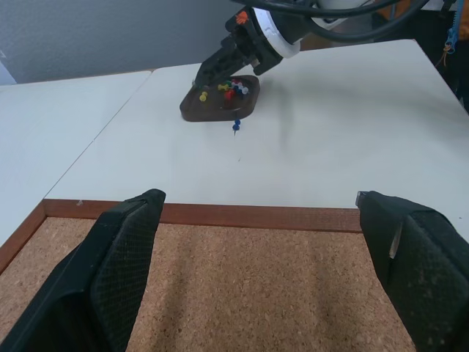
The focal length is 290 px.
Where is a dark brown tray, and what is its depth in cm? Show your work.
Location: (196, 110)
Edge pixels: (180, 109), (258, 93)
Apparent size = sqrt((258 - 180)**2 + (109 - 93)**2) = 80 px
Actual size ~ 10.2 cm
Depth = focal length * actual size / apparent size = 290 * 10.2 / 80 = 37.0 cm
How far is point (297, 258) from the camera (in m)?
0.19
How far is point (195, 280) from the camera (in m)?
0.19
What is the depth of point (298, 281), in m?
0.18
